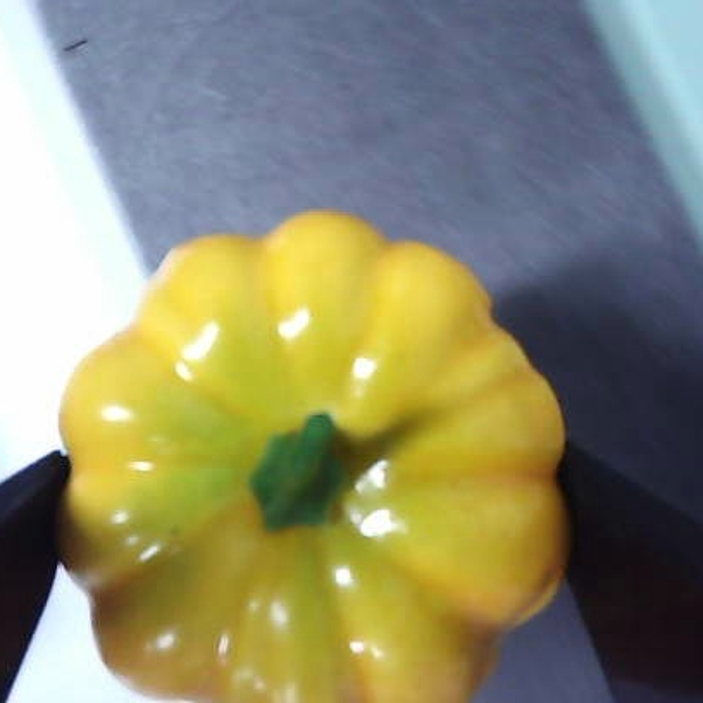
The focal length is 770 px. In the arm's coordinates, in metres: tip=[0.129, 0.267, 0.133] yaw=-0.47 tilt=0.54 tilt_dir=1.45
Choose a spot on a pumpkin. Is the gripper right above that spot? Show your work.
Pumpkin: at (312, 454)
Spot straight below the gripper: (314, 473)
Gap right in the image ≈ 0.004 m
Gap up in the image ≈ 0.005 m
Image right, in the arm's axes = (cos(yaw), sin(yaw)) = (cos(-0.47), sin(-0.47)) = (0.892, -0.453)
Image up, in the arm's axes = (-sin(yaw), cos(yaw)) = (0.453, 0.892)
Move = gap right × image right + gap up × image up = 0.004 × (0.892, -0.453) + 0.005 × (0.453, 0.892) = (0.006, 0.003) m
Target = tip + move = (0.129, 0.267) + (0.006, 0.003) = (0.135, 0.270) m
Distance to move = √(0.006² + 0.003²) = 0.007 m
Lined up (within 0.02 m)? 0.007 < 0.02, so yes
